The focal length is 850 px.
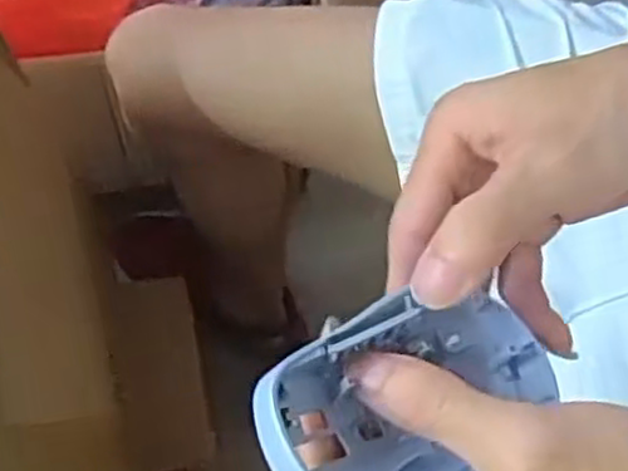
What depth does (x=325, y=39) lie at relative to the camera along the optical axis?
1.835 feet

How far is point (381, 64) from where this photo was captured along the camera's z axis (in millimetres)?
525

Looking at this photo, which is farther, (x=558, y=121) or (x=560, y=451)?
(x=558, y=121)

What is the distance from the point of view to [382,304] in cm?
27.9

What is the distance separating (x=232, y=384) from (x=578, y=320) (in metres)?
0.491

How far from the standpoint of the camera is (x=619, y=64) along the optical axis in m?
0.290

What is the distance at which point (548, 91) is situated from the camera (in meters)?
0.292

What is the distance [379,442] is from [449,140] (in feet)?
0.344

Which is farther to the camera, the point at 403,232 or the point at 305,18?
the point at 305,18

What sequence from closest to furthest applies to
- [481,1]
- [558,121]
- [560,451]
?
[560,451]
[558,121]
[481,1]

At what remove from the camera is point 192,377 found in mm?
802

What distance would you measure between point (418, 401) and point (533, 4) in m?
0.346

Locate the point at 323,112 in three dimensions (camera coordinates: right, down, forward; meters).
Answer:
(0.005, -0.079, 0.556)

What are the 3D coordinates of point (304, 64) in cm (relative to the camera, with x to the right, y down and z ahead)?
(-0.7, -11.0, 55.9)

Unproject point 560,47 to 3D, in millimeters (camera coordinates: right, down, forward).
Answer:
(138, -105, 499)

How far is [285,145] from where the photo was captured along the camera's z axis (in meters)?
0.566

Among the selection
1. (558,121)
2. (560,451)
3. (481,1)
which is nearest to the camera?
(560,451)

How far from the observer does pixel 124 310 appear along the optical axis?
2.539ft

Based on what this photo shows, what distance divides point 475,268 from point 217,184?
439mm

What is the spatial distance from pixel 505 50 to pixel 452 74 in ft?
0.103

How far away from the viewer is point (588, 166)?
272mm

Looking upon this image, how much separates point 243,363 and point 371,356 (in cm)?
63.9
